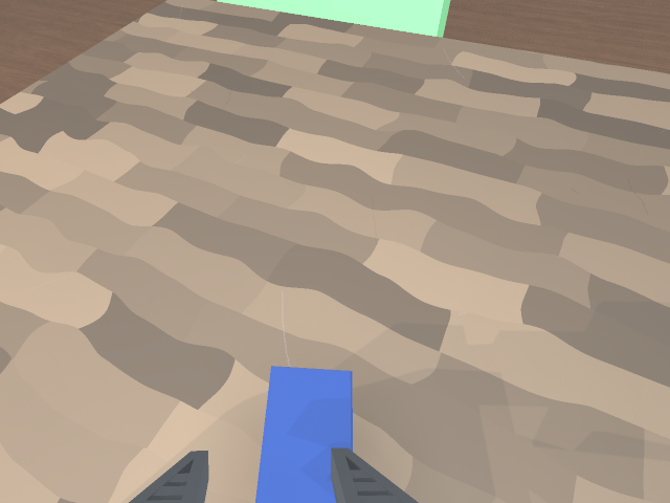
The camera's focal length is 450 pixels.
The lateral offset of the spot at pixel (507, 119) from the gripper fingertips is 6 inches right.
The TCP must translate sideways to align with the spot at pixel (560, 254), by 6 inches right.
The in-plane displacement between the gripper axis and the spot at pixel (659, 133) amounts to 10 inches right and 4 inches up.
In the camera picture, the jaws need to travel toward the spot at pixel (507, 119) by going up.
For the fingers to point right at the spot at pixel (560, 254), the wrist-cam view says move up.
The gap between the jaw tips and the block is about 1 inch.
